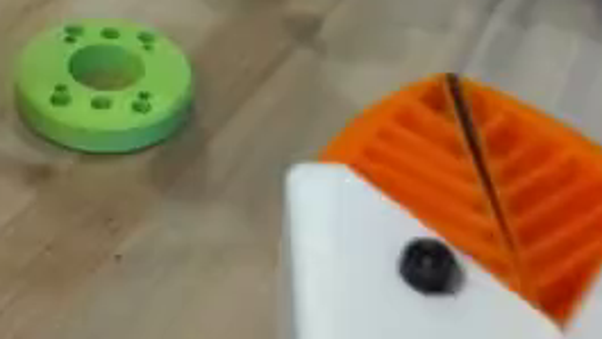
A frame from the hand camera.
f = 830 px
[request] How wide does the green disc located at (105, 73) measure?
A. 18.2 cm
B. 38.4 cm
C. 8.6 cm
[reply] C. 8.6 cm
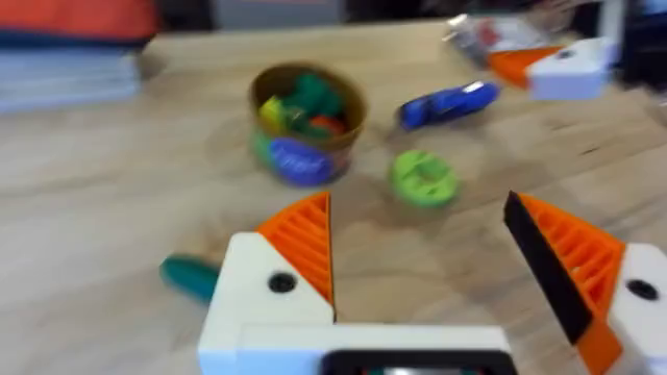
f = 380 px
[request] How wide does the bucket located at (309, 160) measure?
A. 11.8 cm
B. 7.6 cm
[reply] A. 11.8 cm
